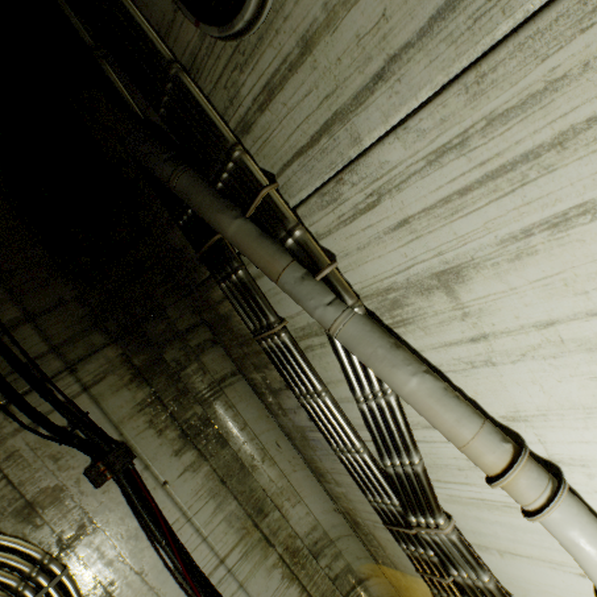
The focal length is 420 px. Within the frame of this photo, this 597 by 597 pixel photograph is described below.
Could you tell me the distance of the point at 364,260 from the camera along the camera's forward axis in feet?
8.23

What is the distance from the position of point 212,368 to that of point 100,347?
1.10 m

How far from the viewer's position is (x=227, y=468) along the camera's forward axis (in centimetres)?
464

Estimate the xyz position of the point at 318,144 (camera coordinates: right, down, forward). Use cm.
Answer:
(12, -84, 231)

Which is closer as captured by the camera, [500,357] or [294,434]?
[500,357]

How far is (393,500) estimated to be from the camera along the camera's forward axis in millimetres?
3551

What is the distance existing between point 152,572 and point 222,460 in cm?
113

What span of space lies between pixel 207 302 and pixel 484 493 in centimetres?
291

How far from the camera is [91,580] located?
150 inches

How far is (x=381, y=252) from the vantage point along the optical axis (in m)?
2.39

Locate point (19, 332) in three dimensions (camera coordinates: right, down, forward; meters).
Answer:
(-2.46, 0.31, 4.04)

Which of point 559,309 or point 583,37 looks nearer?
point 583,37

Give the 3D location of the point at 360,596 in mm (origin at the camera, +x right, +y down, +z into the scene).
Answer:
(769, 3616, 4994)

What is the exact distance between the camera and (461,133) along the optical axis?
175 centimetres

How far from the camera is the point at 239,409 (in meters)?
4.75

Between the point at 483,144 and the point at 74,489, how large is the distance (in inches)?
166

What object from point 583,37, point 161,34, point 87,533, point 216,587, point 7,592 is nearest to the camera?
point 583,37

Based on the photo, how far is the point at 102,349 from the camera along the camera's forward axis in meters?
4.33

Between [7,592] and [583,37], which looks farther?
[7,592]

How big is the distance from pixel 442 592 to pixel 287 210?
382 cm

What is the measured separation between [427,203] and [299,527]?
168 inches

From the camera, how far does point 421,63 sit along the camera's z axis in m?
1.73

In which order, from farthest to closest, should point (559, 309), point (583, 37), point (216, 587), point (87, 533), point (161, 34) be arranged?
point (216, 587) → point (87, 533) → point (161, 34) → point (559, 309) → point (583, 37)
